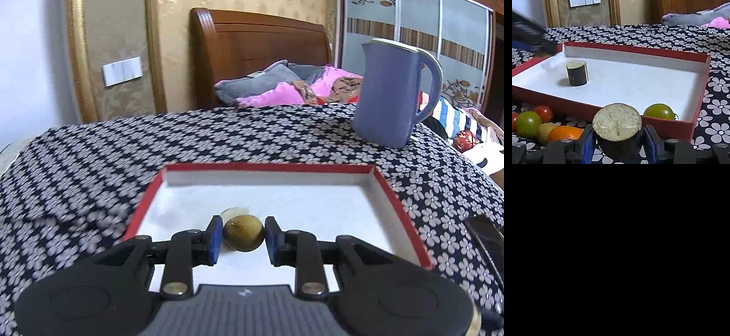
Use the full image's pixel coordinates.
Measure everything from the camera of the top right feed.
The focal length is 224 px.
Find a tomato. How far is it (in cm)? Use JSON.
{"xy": [658, 111], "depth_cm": 24.1}
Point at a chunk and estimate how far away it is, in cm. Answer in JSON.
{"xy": [618, 129], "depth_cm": 12.4}
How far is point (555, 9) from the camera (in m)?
1.075
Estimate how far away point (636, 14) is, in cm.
132.5
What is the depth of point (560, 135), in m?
0.210
